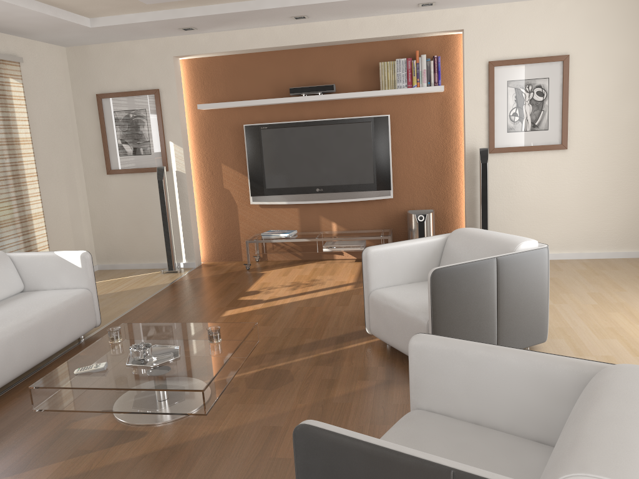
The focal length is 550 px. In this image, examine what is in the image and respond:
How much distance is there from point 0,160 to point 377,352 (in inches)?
152

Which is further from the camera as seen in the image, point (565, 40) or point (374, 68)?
point (374, 68)

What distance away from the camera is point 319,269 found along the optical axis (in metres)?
5.84

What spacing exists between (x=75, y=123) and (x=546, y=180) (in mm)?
5089

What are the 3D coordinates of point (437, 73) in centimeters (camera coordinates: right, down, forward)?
(118, -166, 554)

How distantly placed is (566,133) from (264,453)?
172 inches

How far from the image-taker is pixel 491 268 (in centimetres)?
316

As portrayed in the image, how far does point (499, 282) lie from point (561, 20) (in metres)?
3.28

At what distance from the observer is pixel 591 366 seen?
1.73 m

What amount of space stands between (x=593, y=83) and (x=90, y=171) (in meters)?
5.36

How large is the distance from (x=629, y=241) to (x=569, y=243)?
1.85ft

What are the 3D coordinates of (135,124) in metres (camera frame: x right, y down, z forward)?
(-2.03, -1.27, 6.09)

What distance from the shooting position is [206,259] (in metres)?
6.55

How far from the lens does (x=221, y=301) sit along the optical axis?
4927 millimetres

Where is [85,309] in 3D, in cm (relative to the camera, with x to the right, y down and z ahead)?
(-173, 51, 408)

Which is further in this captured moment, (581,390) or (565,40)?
(565,40)

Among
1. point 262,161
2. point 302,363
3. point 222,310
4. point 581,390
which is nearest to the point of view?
point 581,390

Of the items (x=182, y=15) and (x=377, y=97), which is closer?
(x=182, y=15)

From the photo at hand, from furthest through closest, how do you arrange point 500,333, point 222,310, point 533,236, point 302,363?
point 533,236 > point 222,310 > point 302,363 > point 500,333

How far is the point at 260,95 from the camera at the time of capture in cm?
605

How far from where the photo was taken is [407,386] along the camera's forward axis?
3.09 meters

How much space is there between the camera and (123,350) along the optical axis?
3.08m

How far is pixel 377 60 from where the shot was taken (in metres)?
5.78
